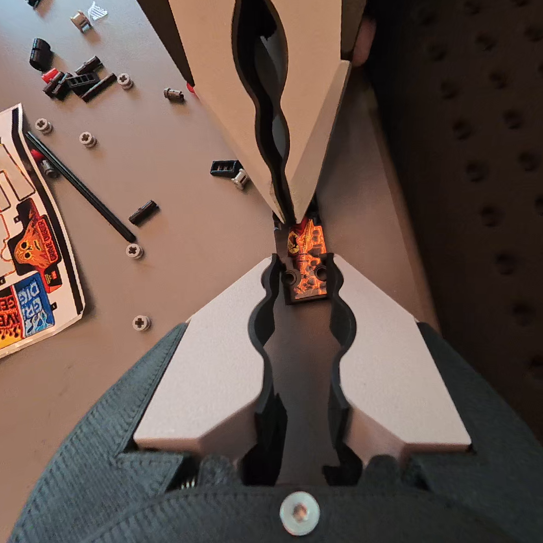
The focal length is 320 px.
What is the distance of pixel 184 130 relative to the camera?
19.1 cm

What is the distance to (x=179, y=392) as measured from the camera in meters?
0.073

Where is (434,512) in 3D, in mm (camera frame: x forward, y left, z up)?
(44, -25, -37)

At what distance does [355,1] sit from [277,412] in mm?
155

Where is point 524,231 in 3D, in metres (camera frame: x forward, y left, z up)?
(0.126, -0.108, 0.016)

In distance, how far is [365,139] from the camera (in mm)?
171

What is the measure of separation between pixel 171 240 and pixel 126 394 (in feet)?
0.367

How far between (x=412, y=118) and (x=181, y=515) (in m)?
0.173

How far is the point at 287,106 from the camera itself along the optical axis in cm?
12.0

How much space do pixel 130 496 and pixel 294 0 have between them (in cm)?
13.7

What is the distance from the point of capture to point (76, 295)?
0.173 meters

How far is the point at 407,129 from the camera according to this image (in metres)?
0.153

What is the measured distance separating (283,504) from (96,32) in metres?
0.274

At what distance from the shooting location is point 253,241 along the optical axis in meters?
0.168

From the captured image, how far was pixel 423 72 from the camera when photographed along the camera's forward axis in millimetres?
153

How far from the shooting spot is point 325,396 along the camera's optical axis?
0.465 ft

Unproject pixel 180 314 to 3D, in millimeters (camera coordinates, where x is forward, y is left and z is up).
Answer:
(164, 45, -23)
